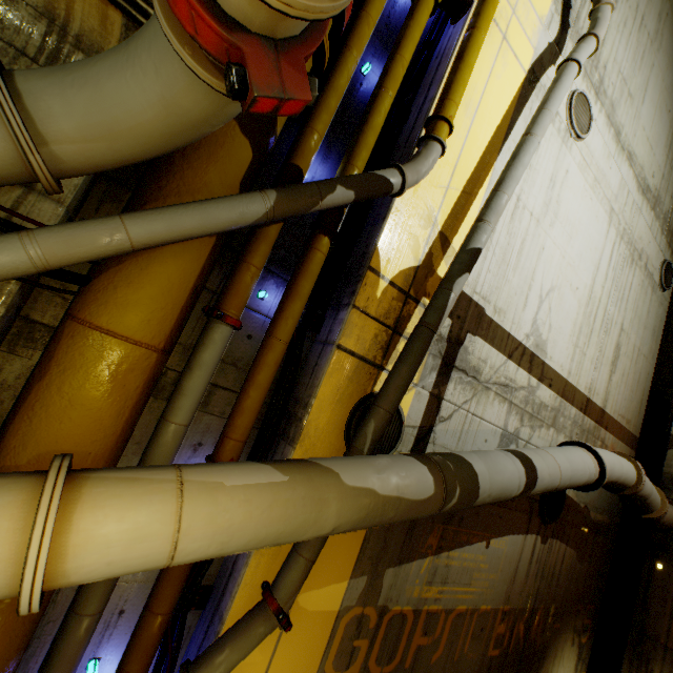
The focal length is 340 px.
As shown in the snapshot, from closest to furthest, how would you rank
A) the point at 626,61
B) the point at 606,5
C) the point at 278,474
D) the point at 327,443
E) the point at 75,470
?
the point at 75,470 → the point at 278,474 → the point at 327,443 → the point at 606,5 → the point at 626,61

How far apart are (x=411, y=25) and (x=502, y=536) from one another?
722 centimetres

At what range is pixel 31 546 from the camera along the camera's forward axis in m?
1.31

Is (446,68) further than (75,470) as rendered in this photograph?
Yes

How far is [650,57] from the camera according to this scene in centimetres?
751

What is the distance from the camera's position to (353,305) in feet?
11.9

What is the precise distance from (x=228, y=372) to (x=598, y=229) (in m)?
7.48

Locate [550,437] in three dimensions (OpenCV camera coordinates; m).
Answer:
(3.87, 1.84, 6.09)

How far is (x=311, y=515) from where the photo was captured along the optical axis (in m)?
2.05

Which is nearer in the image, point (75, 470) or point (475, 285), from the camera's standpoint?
point (75, 470)

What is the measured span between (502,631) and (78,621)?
626 centimetres

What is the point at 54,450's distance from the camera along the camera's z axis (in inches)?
84.0

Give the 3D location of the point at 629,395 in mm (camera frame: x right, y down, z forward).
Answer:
(6983, 1417, 8023)

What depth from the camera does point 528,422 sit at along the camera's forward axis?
5.65 meters

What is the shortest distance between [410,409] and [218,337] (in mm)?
2475

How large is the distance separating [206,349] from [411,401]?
8.23ft

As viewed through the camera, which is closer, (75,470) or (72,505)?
(72,505)

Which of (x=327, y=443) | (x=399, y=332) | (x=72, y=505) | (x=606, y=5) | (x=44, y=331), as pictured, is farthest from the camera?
(x=606, y=5)

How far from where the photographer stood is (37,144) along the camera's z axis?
1690 mm

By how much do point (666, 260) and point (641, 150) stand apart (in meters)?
2.97

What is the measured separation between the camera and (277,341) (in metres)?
3.21

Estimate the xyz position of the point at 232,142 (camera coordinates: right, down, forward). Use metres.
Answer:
(-0.80, -1.50, 2.60)

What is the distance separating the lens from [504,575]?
18.1 feet
